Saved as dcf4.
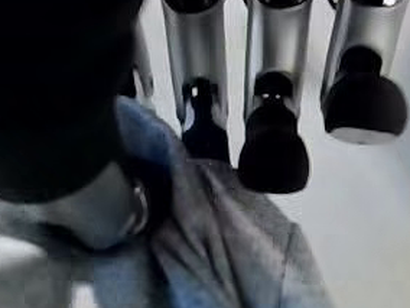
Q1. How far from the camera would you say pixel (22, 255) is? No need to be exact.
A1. 0.11 m

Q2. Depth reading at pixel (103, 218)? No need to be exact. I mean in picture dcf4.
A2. 0.10 m

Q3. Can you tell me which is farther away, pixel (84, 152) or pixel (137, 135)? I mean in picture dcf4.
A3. pixel (137, 135)

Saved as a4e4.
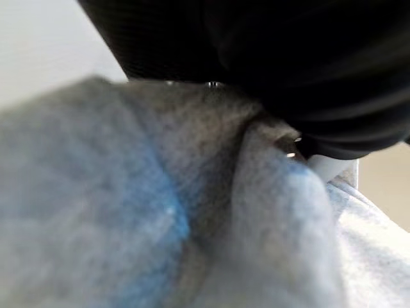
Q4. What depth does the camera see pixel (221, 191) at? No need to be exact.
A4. 0.09 m

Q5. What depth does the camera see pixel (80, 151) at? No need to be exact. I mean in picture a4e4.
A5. 0.07 m

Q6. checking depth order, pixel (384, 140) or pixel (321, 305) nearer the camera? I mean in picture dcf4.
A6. pixel (321, 305)

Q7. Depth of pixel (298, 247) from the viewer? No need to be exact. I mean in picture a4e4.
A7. 0.07 m

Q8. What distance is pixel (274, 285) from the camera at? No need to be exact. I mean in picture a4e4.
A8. 0.07 m

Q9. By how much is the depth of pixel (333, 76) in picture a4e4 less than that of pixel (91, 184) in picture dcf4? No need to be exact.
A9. 0.03 m

